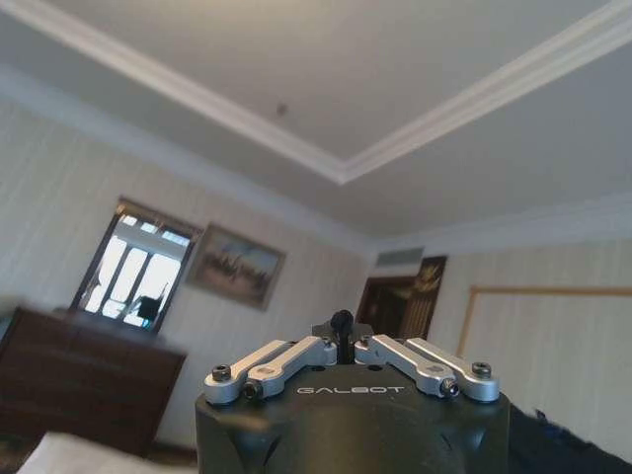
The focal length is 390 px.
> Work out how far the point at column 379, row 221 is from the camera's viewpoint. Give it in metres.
It's about 3.543 metres away.
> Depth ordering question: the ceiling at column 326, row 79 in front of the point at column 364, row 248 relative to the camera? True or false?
true
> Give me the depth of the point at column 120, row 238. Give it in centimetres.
The camera is 314.3 centimetres from the point at column 120, row 238.
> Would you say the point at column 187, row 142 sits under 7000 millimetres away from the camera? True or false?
true
